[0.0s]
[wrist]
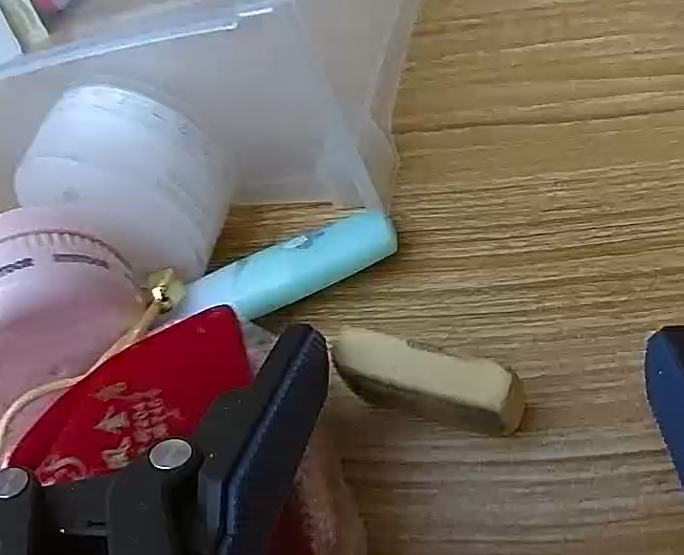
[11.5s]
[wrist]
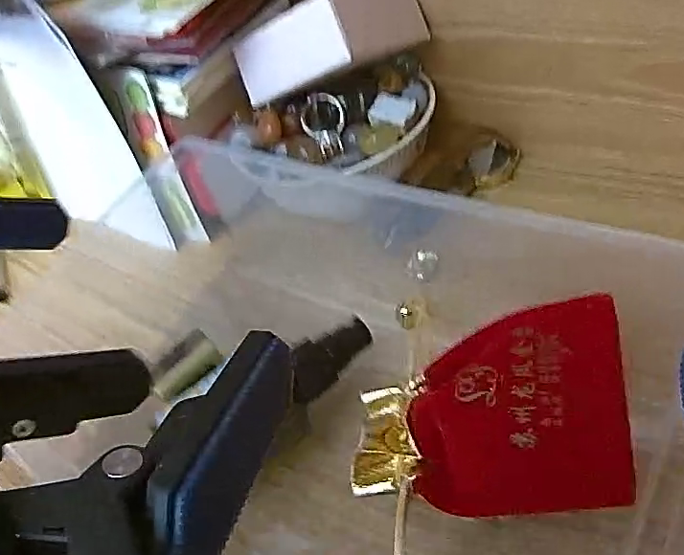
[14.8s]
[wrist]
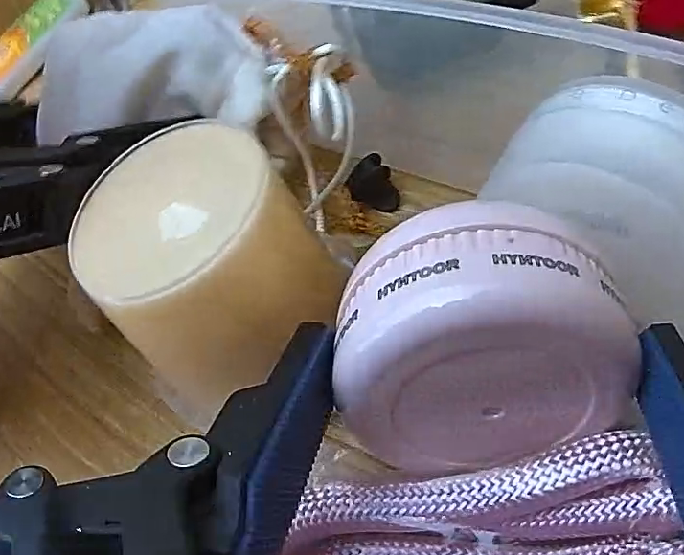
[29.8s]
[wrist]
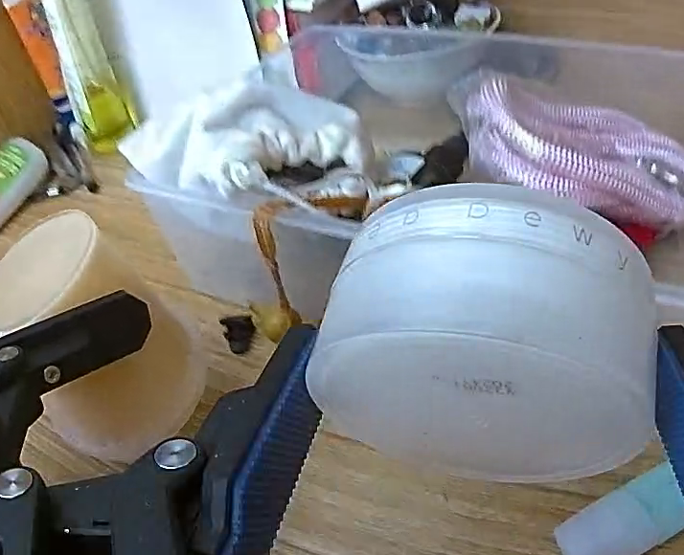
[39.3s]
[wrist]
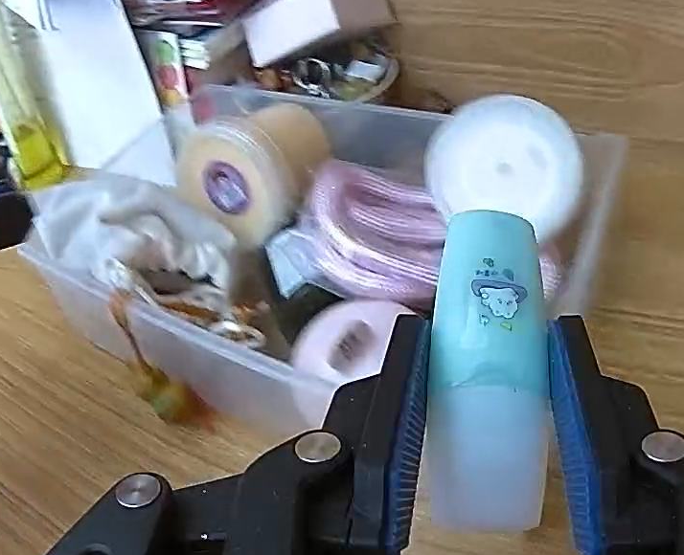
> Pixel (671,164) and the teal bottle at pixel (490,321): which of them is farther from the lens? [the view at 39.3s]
pixel (671,164)
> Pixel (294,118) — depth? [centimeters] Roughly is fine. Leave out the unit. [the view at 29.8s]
24
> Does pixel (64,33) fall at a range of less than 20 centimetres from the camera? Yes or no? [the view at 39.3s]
No
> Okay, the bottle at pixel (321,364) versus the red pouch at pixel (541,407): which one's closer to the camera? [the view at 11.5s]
red pouch
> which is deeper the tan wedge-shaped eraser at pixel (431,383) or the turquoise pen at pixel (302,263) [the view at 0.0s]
turquoise pen
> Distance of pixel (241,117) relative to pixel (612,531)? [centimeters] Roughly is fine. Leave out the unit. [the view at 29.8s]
20
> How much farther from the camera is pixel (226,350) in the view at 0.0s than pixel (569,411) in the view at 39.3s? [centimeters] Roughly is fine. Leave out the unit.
4
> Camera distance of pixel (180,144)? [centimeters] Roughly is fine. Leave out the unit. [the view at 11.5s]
28
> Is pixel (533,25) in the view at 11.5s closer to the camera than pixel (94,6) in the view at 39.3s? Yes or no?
Yes
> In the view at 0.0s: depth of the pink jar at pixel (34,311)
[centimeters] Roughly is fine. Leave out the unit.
13
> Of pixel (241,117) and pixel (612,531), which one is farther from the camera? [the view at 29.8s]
pixel (241,117)
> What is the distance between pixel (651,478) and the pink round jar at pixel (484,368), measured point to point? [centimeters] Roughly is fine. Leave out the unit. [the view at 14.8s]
4
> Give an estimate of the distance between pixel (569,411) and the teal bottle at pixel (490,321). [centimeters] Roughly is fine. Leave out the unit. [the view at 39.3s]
3
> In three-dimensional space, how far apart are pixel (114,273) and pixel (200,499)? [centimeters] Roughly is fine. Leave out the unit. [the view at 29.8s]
11
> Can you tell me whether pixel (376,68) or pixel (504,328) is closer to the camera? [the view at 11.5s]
pixel (504,328)
